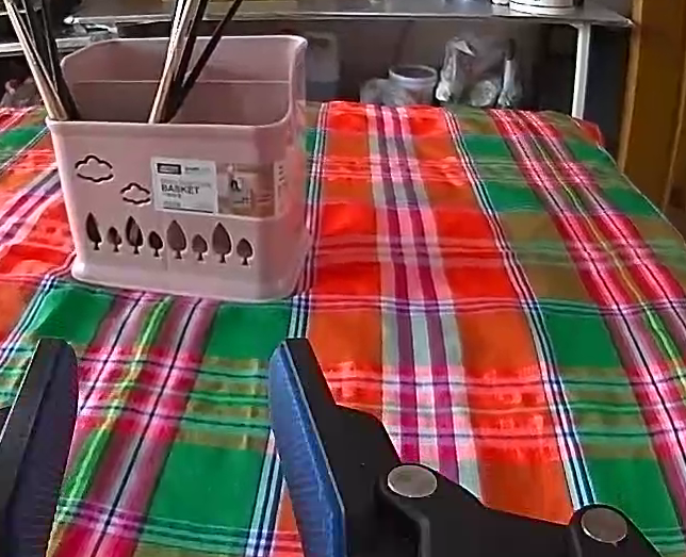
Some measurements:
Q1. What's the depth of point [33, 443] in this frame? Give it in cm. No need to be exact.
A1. Close to 9 cm.

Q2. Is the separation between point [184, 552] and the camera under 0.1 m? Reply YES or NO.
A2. NO

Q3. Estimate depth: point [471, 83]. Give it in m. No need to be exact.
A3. Depth: 1.60 m.

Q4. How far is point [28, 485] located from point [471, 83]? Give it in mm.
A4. Looks like 1645 mm.

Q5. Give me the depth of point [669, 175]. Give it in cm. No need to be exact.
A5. 144 cm, roughly.

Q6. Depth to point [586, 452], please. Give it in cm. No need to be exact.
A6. 29 cm.

